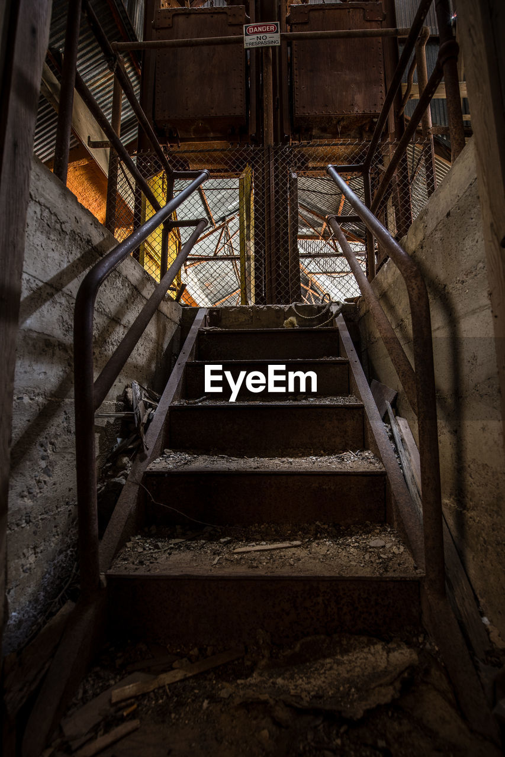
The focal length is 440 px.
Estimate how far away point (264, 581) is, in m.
1.069
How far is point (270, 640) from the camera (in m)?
1.058
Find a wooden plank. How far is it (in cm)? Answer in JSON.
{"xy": [176, 675], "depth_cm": 97.3}
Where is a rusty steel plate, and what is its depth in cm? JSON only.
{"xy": [257, 605], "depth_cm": 107.4}
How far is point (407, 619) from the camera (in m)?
1.052
